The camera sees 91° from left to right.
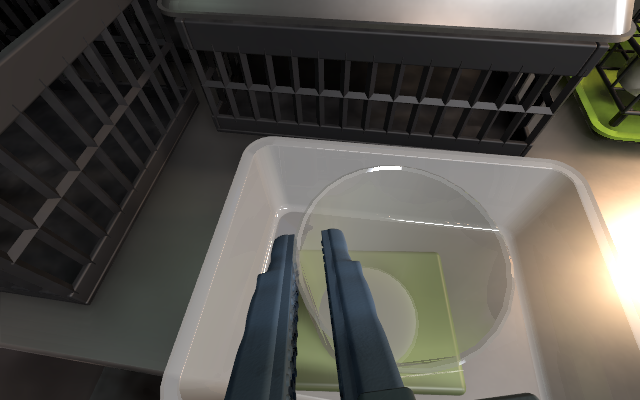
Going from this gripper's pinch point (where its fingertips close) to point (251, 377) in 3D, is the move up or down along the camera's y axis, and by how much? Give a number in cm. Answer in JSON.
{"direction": "down", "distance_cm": 1.9}

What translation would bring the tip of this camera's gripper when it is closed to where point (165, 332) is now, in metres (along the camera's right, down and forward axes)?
(-0.123, 0.085, 0.094)

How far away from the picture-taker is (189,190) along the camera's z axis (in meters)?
0.342

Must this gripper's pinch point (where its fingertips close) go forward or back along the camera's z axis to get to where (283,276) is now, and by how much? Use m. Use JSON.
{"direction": "back", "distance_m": 0.043}

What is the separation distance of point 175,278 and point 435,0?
1.057 feet

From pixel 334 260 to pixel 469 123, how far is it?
0.330m

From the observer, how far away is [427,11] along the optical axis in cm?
25.4

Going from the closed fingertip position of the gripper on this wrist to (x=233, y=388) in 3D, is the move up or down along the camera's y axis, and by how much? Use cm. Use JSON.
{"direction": "down", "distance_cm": 2.1}

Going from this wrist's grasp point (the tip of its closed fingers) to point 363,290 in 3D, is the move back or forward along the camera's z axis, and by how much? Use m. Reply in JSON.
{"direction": "back", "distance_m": 0.059}

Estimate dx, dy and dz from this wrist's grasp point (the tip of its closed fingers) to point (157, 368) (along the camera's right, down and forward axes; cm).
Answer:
(-12.2, 10.7, 8.0)

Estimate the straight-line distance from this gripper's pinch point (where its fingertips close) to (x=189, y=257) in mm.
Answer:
179

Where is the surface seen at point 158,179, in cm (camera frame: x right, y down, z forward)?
(-18.0, -2.3, 35.1)

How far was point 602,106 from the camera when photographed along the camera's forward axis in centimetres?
39.9

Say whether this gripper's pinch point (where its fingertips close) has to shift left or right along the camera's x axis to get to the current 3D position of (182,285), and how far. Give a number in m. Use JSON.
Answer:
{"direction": "left", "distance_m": 0.118}

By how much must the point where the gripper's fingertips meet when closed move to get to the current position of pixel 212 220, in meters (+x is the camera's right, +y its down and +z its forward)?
(-0.104, -0.004, 0.154)

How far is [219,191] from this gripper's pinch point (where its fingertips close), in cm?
20.5

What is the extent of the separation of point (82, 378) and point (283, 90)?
1.067 meters

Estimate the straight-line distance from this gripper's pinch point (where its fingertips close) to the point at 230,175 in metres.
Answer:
0.215

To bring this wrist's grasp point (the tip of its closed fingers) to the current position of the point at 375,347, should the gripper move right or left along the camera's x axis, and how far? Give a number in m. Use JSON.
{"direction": "right", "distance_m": 0.020}

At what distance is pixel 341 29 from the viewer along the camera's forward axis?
0.264 m
